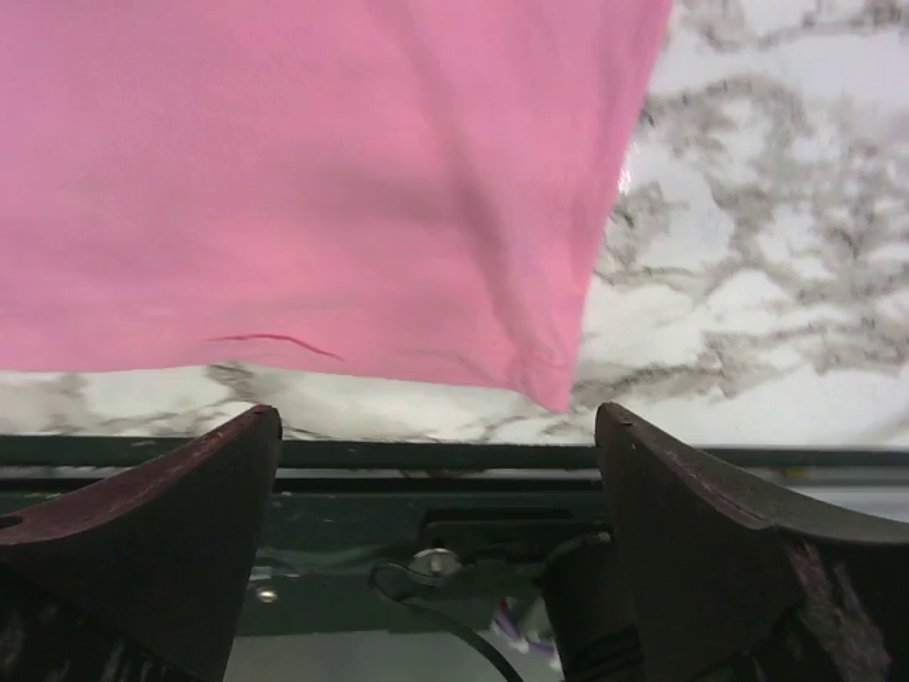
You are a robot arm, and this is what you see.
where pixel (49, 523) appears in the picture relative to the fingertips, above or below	Below.
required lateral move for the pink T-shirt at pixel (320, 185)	Left.
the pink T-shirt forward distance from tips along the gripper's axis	8.7 centimeters.
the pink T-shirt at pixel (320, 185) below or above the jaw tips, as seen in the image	Above.
